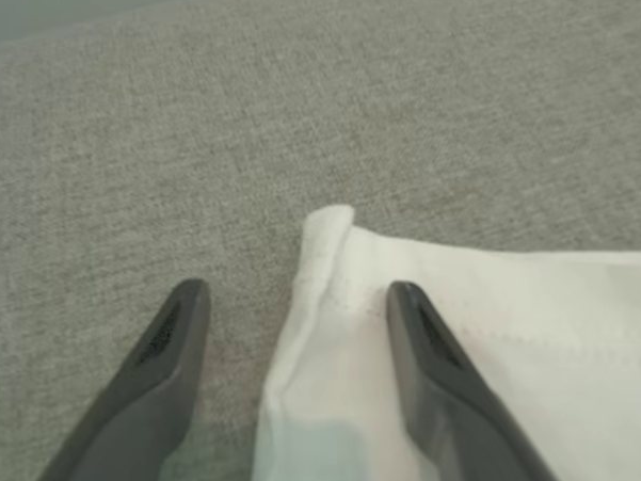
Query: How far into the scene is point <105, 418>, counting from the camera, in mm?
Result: 69mm.
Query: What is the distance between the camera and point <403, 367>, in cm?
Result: 8.7cm.
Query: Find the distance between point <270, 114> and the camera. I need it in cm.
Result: 12.1cm.
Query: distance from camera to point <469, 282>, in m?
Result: 0.101m.
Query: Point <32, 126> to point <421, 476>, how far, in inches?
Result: 4.5in.
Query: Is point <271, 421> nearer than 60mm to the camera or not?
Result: No.
